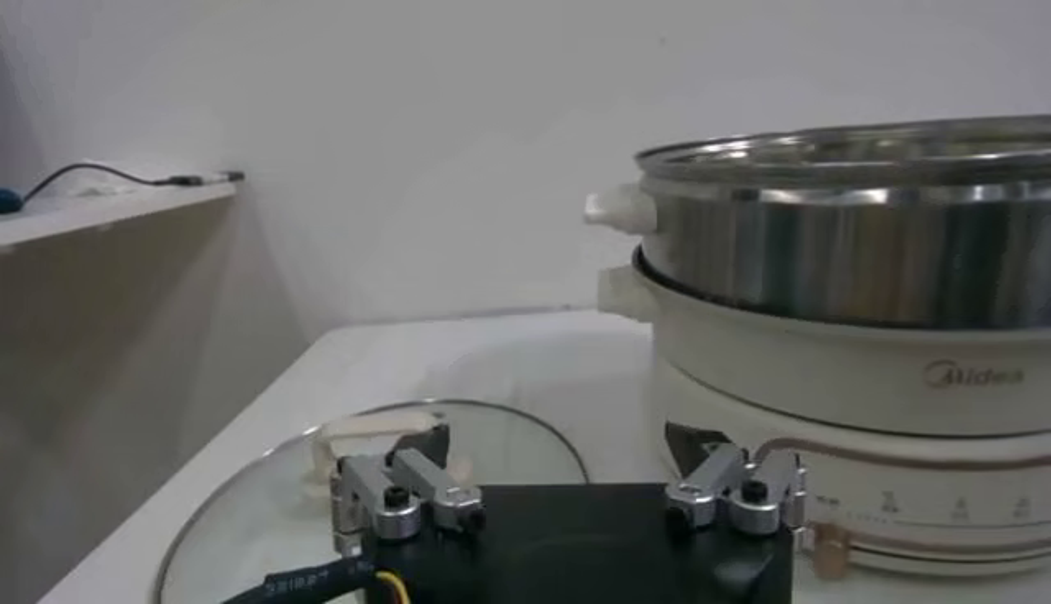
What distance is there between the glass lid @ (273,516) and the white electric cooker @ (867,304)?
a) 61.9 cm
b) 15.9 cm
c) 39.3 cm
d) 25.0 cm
c
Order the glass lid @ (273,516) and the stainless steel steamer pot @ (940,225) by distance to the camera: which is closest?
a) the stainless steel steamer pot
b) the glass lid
a
